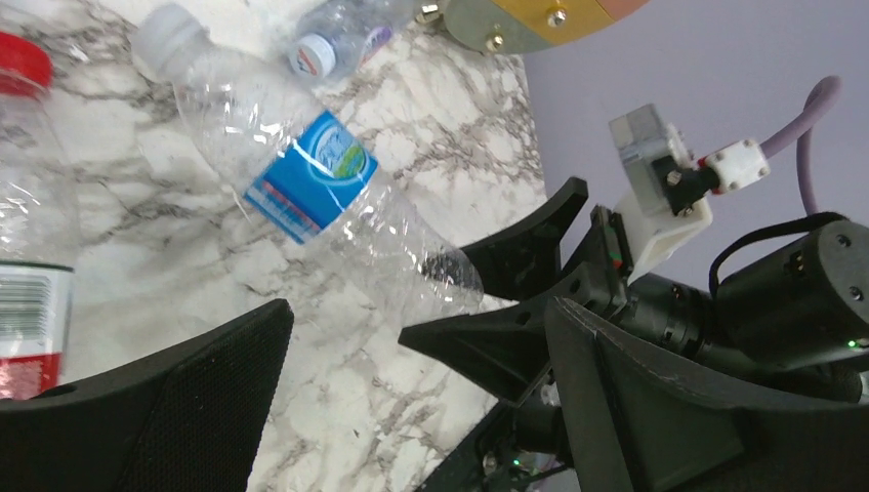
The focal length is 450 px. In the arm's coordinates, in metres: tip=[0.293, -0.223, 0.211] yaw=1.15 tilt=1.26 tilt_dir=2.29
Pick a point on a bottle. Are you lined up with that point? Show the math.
Bottle: at (276, 146)
Where the gripper would land if it went straight down: (159, 317)
Error right in the picture ≈ -0.006 m, after correcting for the viewing angle (in raw pixels, the point is right of the landing spot)
Error up in the picture ≈ 0.076 m
Picture right, in the arm's axes = (cos(yaw), sin(yaw)) = (cos(1.15), sin(1.15)) = (0.408, 0.913)
Picture up, in the arm's axes = (-sin(yaw), cos(yaw)) = (-0.913, 0.408)
Move = error right × picture right + error up × picture up = -0.006 × (0.408, 0.913) + 0.076 × (-0.913, 0.408) = (-0.072, 0.026) m
Goal = tip + move = (0.293, -0.223) + (-0.072, 0.026) = (0.221, -0.197) m
Distance to move = √((-0.072)² + 0.026²) = 0.077 m
Lined up (within 0.02 m)? 0.077 ≥ 0.02, so no
